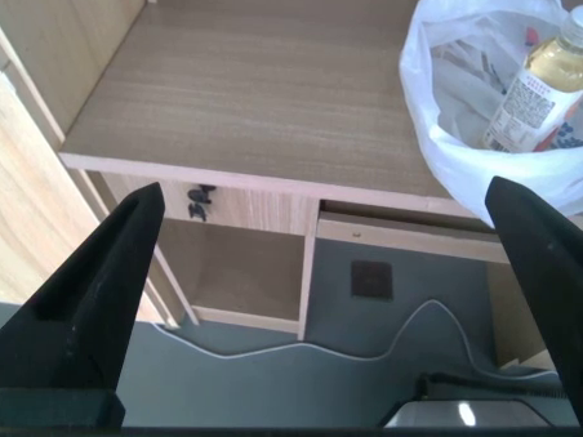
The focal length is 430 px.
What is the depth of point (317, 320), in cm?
109.7
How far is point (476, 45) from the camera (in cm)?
58.6
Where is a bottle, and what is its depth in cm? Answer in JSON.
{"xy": [563, 68], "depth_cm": 38.5}
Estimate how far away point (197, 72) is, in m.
0.575
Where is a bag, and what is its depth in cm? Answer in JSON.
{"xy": [494, 12], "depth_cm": 55.1}
